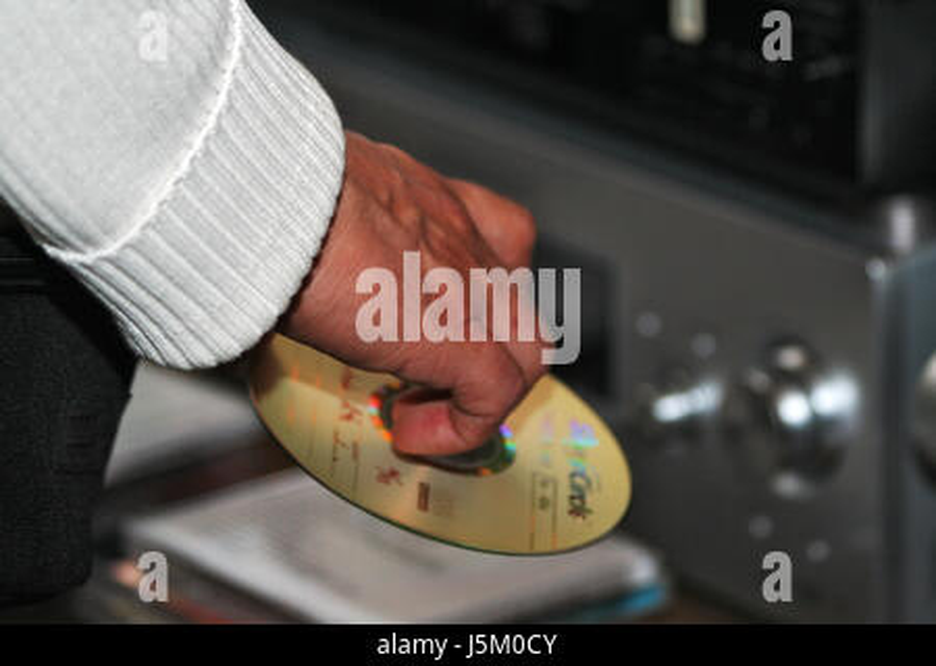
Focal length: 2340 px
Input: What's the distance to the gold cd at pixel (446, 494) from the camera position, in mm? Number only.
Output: 669
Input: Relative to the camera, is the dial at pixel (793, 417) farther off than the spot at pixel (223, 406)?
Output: No
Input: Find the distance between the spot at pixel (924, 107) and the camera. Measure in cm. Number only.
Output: 84.1
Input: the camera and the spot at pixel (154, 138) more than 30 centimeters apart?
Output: Yes
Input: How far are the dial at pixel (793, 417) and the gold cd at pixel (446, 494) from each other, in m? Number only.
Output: 0.235
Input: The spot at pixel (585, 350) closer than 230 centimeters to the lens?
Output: Yes
